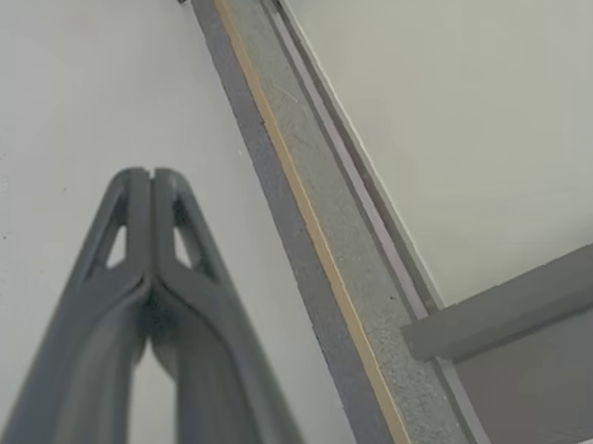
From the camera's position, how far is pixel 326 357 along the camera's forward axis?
137.3cm

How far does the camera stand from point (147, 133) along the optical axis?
1.217m

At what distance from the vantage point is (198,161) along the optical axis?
1334mm

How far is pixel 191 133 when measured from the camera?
136.6cm
